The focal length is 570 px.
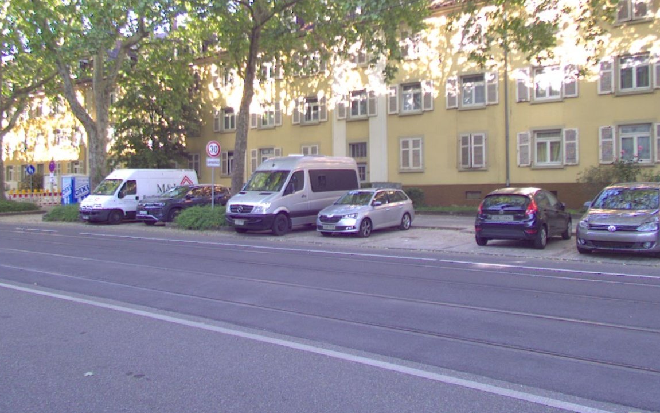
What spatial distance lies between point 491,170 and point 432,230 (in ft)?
31.0

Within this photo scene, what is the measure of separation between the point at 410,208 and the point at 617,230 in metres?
8.13

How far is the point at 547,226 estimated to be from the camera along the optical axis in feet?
48.7

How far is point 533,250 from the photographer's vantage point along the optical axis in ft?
47.3

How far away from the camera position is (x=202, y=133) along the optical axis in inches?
1561

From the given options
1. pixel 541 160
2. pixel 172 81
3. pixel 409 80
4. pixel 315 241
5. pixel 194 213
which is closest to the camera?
pixel 315 241

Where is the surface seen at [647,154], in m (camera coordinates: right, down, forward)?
(13.19, -2.14, 24.66)

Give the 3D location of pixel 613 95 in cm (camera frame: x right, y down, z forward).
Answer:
(1201, -462, 2492)

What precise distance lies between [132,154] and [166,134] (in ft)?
8.53

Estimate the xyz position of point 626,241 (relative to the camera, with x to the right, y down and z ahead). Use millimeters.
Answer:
(6099, 688, 12266)

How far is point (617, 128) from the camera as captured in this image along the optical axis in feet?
81.6

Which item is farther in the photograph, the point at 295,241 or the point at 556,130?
the point at 556,130

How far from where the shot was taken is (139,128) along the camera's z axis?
36768mm

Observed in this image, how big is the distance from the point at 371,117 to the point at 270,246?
59.2ft

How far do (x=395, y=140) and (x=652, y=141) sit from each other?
38.6ft

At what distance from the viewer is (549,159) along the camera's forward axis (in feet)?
87.4

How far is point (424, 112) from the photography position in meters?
29.9

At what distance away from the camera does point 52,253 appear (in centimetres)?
1289

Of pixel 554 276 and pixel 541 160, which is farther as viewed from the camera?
pixel 541 160

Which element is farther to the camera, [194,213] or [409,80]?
[409,80]

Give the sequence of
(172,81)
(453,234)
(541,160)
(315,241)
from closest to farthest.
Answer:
(315,241) < (453,234) < (541,160) < (172,81)

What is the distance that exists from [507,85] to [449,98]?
112 inches

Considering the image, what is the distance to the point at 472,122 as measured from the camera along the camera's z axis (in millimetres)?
28461
